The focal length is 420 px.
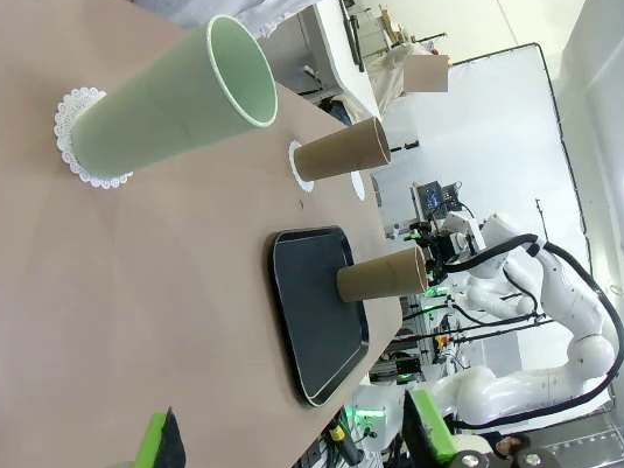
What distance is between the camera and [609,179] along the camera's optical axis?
134.54 inches

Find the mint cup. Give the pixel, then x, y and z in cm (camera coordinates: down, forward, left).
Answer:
[181,106], at (-8.3, 25.7, 8.4)

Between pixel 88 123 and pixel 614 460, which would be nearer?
pixel 88 123

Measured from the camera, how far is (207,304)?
430mm

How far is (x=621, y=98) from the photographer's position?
2.879m

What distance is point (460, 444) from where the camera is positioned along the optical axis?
103 millimetres

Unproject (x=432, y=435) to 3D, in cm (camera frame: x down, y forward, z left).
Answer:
(5.6, 10.6, -3.4)

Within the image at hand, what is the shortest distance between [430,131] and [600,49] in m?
1.904

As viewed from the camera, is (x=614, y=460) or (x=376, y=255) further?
(x=614, y=460)

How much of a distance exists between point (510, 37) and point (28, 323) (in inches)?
198.08

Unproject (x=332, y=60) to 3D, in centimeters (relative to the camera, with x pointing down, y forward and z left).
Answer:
(-57.9, 133.2, -7.3)

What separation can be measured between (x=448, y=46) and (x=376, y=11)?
0.970 meters

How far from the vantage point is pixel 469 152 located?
3511mm

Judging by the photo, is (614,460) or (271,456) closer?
(271,456)

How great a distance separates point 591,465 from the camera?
289.9cm

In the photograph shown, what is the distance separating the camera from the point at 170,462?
0.333 feet

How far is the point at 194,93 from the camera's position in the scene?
248 millimetres

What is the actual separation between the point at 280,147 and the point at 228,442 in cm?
46.9
